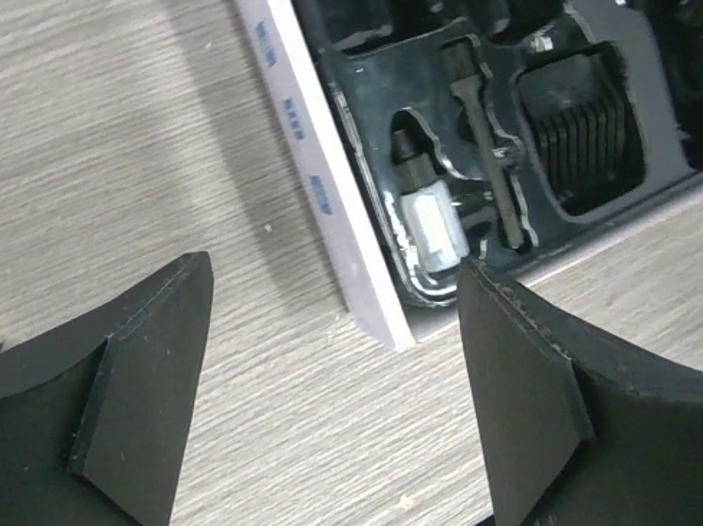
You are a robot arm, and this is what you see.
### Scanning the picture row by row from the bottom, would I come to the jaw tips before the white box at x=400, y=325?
No.

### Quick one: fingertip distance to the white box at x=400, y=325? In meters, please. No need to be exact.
The gap is 0.08 m.

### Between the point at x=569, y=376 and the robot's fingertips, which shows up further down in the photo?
The point at x=569, y=376 is further down in the photo.

